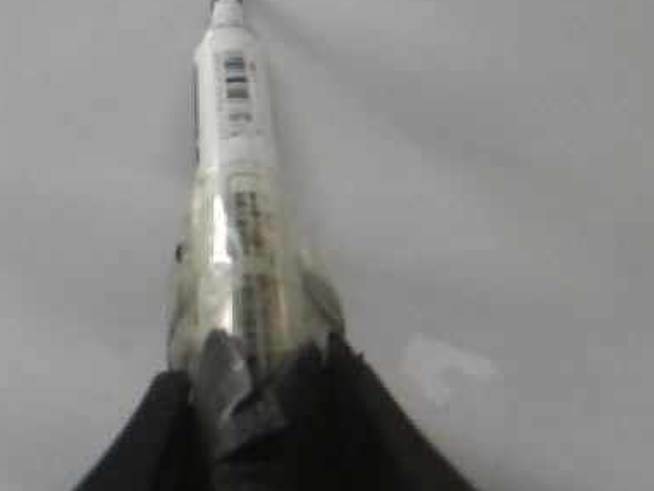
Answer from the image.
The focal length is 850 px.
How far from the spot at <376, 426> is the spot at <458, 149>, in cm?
They're about 10.9 centimetres apart.
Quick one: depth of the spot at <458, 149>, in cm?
Approximately 19.0 centimetres.
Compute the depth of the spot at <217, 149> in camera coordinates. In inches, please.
I'd estimate 5.5 inches.
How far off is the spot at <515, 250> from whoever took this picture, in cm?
The depth is 19.1 centimetres.
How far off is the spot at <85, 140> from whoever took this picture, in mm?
Approximately 220 millimetres.
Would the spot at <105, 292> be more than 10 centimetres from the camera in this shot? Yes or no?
yes
